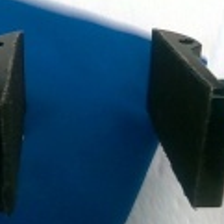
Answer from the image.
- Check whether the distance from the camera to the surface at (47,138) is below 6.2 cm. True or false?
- False.
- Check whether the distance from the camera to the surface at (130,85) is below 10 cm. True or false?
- False.
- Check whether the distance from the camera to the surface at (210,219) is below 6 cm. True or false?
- False.
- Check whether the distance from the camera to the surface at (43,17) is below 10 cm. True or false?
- False.
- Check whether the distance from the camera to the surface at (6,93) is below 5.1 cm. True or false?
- False.
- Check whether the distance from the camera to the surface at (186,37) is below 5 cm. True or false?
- False.
